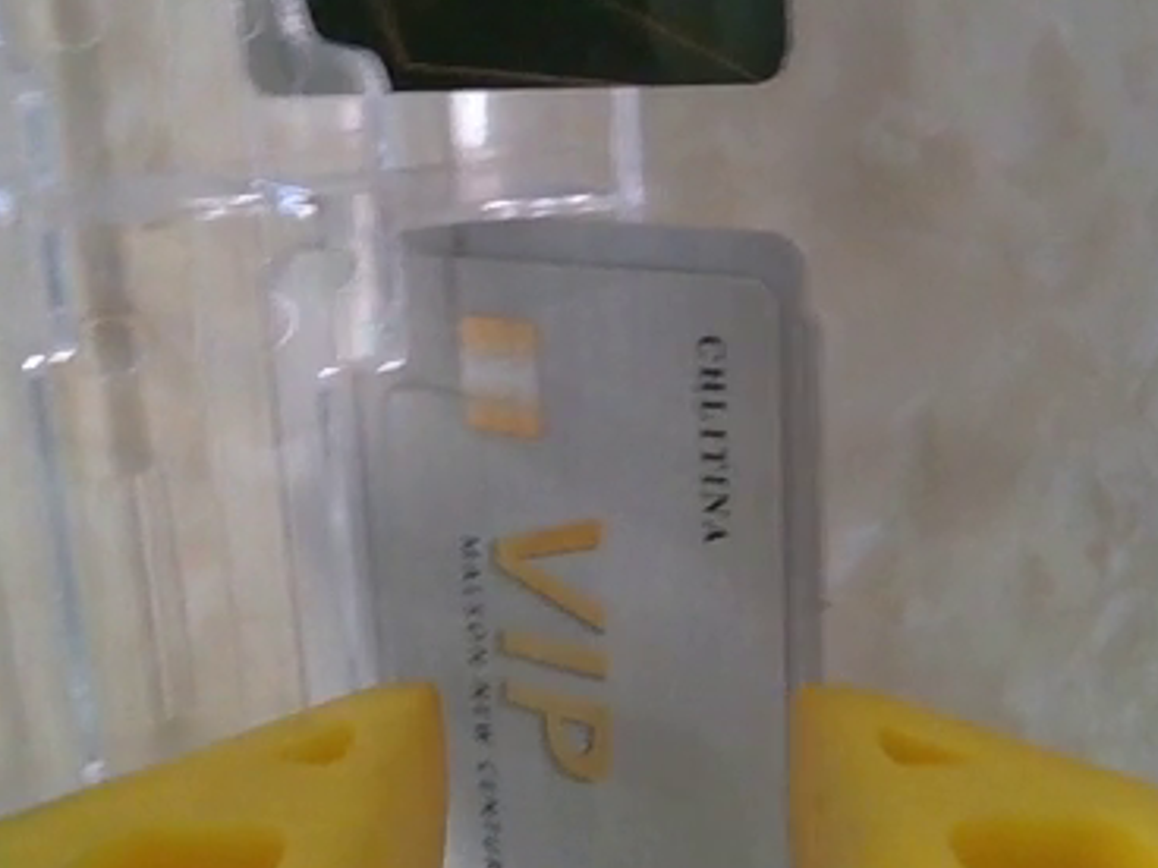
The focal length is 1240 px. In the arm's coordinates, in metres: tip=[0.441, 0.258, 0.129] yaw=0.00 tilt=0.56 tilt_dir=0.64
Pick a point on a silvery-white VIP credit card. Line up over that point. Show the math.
Silvery-white VIP credit card: at (590, 438)
Where the gripper would land: (500, 631)
Gap right in the picture ≈ 0.005 m
Gap up in the picture ≈ 0.020 m
Picture right, in the arm's axes = (cos(yaw), sin(yaw)) = (cos(0.00), sin(0.00)) = (1.000, 0.000)
Picture up, in the arm's axes = (-sin(yaw), cos(yaw)) = (0.000, 1.000)
Move = gap right × picture right + gap up × picture up = 0.005 × (1.000, 0.000) + 0.020 × (0.000, 1.000) = (0.005, 0.020) m
Target = tip + move = (0.441, 0.258) + (0.005, 0.020) = (0.446, 0.278) m
Distance to move = √(0.005² + 0.020²) = 0.021 m
Already lined up (within 0.02 m)? 0.021 ≥ 0.02, so no
